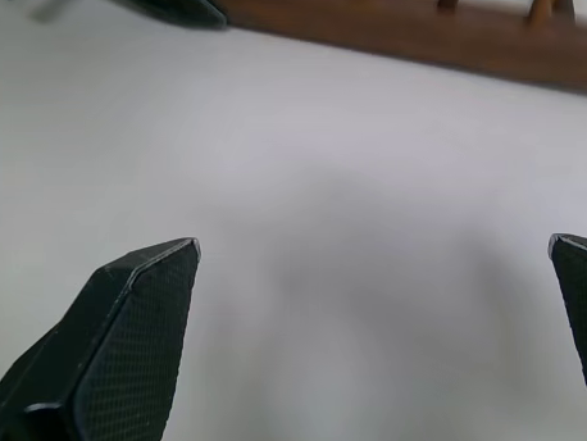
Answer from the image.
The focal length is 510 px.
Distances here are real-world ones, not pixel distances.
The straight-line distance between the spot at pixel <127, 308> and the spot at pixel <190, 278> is 2.9 centimetres.
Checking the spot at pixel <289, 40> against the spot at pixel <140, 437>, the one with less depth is the spot at pixel <140, 437>.
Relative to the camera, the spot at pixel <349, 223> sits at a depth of 16.6 centimetres.
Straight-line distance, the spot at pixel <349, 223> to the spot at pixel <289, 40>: 10.8 centimetres.
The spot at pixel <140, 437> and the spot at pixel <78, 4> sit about 23.3 centimetres from each other.
